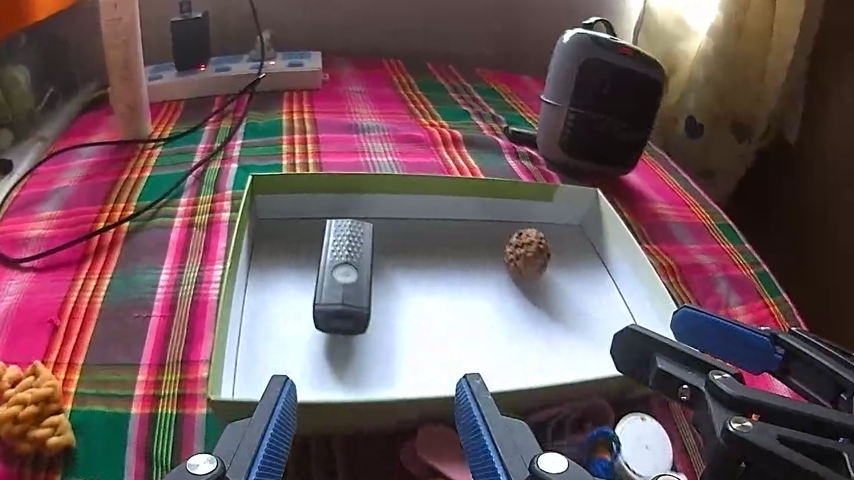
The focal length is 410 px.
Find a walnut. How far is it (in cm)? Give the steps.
Location: (528, 252)
Opposite edges: (507, 242), (548, 263)
Apparent size = √((548 − 507)² + (263 − 242)²) = 46 px
Real size ≈ 2.7 cm
Distance = focal length × real size ÷ apparent size = 410 × 2.7 ÷ 46 = 24.1 cm
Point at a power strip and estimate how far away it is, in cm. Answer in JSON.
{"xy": [299, 69], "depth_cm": 39.8}
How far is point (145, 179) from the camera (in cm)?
28.0
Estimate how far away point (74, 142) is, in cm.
32.8
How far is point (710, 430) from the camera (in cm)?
7.7
